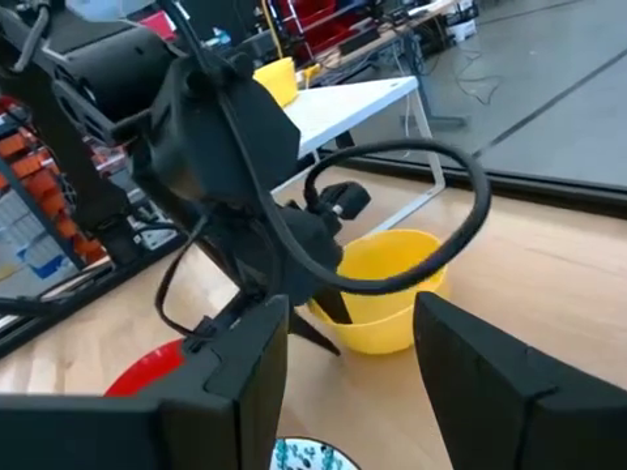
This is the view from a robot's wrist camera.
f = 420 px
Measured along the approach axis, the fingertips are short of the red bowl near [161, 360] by 21.3 cm.
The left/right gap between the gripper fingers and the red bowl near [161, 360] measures 13.9 cm left.
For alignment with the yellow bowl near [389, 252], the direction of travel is right.
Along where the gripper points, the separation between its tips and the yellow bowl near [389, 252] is 26.0 cm.
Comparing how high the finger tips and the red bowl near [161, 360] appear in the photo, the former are higher.
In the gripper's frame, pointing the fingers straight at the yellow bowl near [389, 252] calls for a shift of 6.4 cm right and 9.2 cm down.
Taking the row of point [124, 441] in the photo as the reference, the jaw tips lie above it.
